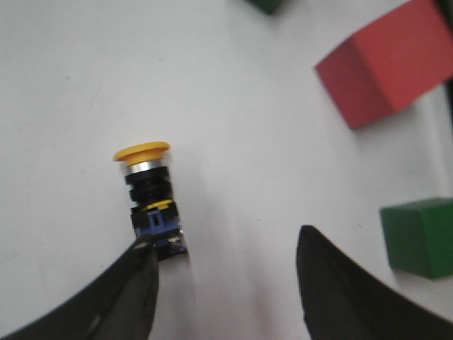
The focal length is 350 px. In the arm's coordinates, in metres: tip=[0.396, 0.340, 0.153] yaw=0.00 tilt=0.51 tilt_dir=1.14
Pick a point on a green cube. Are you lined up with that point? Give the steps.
Green cube: at (417, 228)
Where the gripper would land: (188, 225)
Gap right in the picture ≈ 0.152 m
Gap up in the picture ≈ -0.003 m
Picture right, in the arm's axes = (cos(yaw), sin(yaw)) = (cos(0.00), sin(0.00)) = (1.000, 0.000)
Picture up, in the arm's axes = (-sin(yaw), cos(yaw)) = (0.000, 1.000)
Move = gap right × picture right + gap up × picture up = 0.152 × (1.000, 0.000) + (-0.003) × (0.000, 1.000) = (0.152, -0.003) m
Goal = tip + move = (0.396, 0.340) + (0.152, -0.003) = (0.548, 0.337) m
Distance to move = √(0.152² + (-0.003)²) = 0.152 m
Lined up (within 0.02 m)? 0.152 ≥ 0.02, so no
